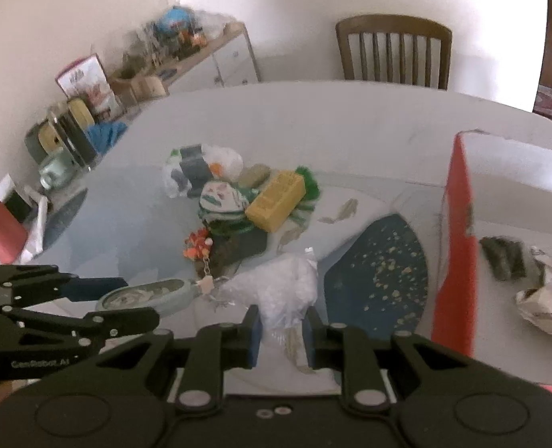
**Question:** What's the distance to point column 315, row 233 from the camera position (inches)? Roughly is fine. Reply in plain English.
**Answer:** Point column 315, row 233 appears at a camera distance of 13 inches.

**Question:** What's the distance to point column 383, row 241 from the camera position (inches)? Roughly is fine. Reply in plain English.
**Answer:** Point column 383, row 241 appears at a camera distance of 12 inches.

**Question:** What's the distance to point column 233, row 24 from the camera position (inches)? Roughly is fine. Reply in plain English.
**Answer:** Point column 233, row 24 appears at a camera distance of 43 inches.

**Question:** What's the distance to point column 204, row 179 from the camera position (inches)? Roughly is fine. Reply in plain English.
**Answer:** Point column 204, row 179 appears at a camera distance of 16 inches.

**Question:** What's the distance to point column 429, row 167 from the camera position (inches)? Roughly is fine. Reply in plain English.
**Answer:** Point column 429, row 167 appears at a camera distance of 14 inches.

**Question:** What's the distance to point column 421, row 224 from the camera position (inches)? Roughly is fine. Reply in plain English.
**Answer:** Point column 421, row 224 appears at a camera distance of 12 inches.

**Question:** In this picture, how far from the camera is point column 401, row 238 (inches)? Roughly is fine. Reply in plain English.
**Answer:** Seen from the camera, point column 401, row 238 lies at a depth of 12 inches.

